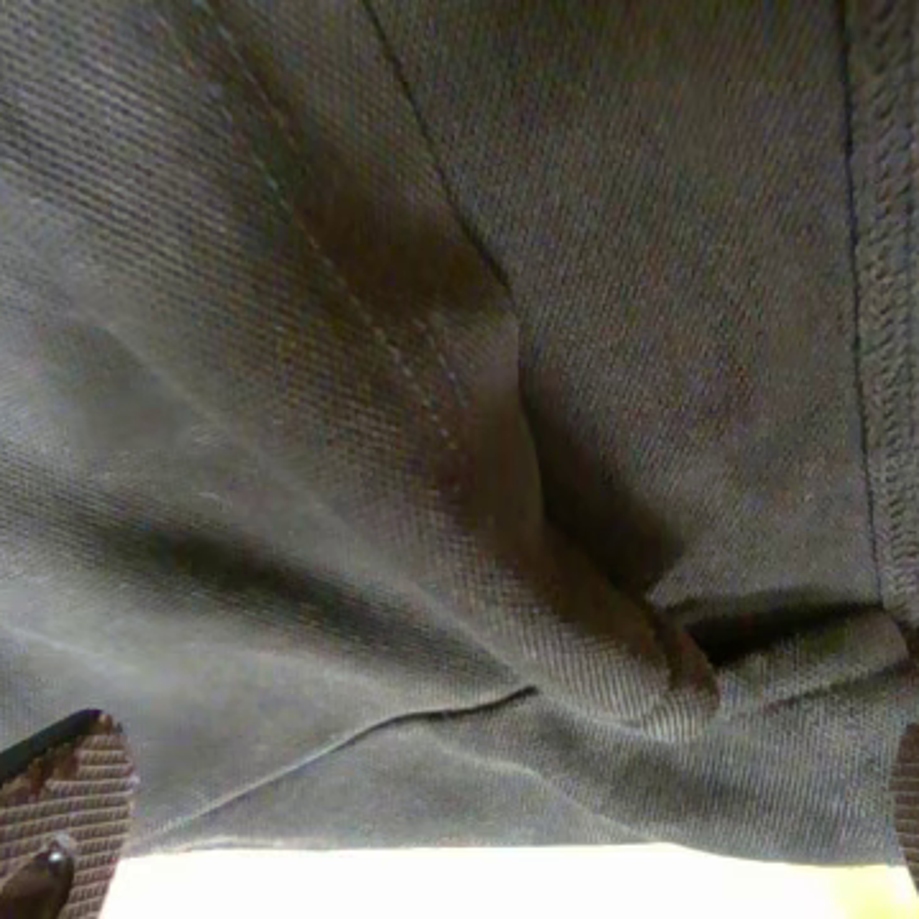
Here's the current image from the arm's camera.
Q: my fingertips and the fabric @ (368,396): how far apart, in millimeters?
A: 44
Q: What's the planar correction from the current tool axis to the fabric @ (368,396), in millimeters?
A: left 15 and up 40
